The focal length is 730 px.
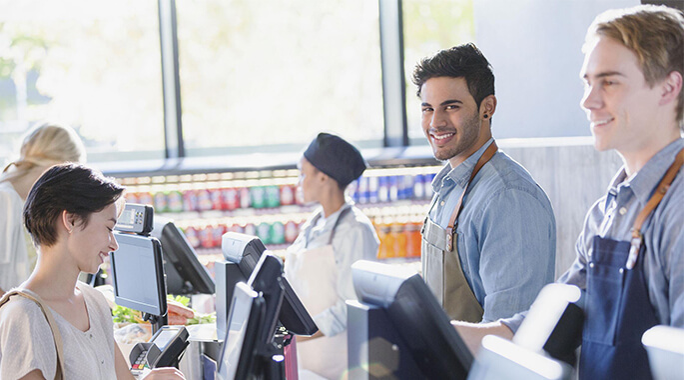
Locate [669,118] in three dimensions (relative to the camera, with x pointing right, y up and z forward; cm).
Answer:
(70, 15, 156)

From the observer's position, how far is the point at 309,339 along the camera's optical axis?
3449 mm

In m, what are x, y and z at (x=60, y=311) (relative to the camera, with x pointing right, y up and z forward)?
(-0.80, -0.34, 2.07)

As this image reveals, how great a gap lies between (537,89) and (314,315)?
7.72 ft

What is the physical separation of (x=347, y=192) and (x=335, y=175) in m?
2.39

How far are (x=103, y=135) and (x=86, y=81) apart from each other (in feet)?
1.71

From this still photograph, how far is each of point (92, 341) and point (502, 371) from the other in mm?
1589

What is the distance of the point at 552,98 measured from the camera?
4.83 meters

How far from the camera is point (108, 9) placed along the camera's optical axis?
6883mm

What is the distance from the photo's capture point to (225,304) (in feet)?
7.40

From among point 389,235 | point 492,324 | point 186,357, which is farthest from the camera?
point 389,235

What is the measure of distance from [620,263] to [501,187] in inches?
24.1

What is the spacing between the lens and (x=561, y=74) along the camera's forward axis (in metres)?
4.77

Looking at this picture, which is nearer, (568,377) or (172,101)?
(568,377)

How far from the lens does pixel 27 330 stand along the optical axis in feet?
6.27

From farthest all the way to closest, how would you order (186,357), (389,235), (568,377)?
1. (389,235)
2. (186,357)
3. (568,377)

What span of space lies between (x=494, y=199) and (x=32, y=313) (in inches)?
51.6

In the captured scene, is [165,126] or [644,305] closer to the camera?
[644,305]

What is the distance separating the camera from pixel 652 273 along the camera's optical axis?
150 centimetres

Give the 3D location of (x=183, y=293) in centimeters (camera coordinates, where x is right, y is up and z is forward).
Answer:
(-72, -47, 334)

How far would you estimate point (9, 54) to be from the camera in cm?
679

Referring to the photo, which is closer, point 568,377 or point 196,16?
point 568,377

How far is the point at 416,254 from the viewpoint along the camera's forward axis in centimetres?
629
